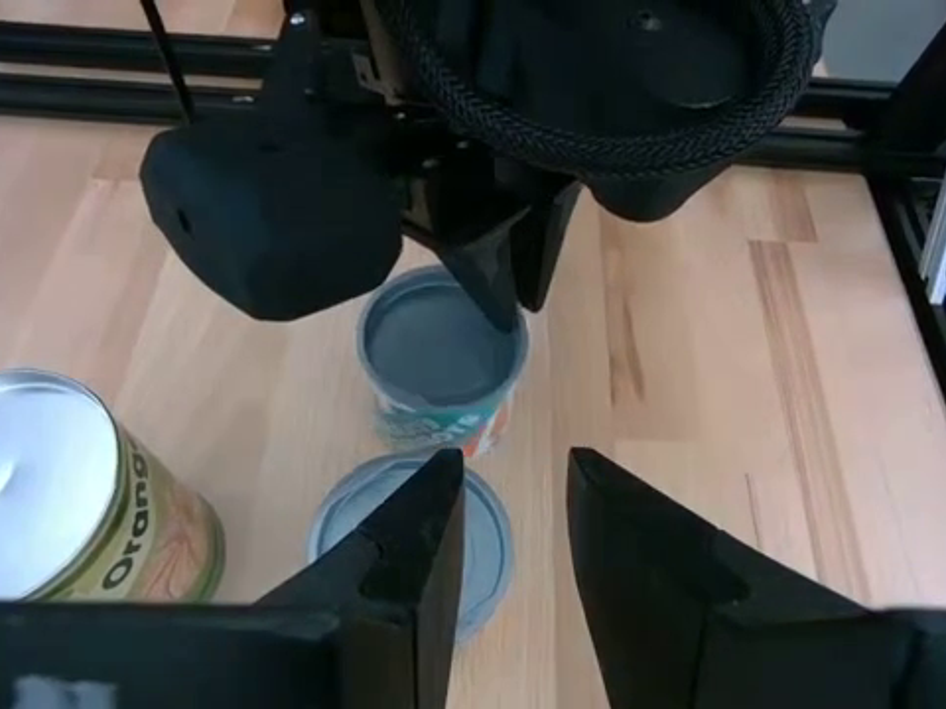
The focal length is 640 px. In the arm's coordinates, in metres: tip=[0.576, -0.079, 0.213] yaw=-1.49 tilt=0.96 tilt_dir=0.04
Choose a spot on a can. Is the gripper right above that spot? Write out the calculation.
Can: at (16, 505)
Where the gripper would land: (452, 673)
Offset right in the image ~ -0.124 m
Offset up in the image ~ 0.019 m
Image right, in the arm's axes = (cos(yaw), sin(yaw)) = (cos(-1.49), sin(-1.49)) = (0.081, -0.997)
Image up, in the arm's axes = (-sin(yaw), cos(yaw)) = (0.997, 0.081)
Move = offset right * image right + offset up * image up = -0.124 * (0.081, -0.997) + 0.019 * (0.997, 0.081) = (0.009, 0.125) m
Goal = tip + move = (0.576, -0.079) + (0.009, 0.125) = (0.585, 0.046) m
Distance to move = sqrt(0.009**2 + 0.125**2) = 0.125 m
Lined up (within 0.02 m)? 0.125 >= 0.02, so no
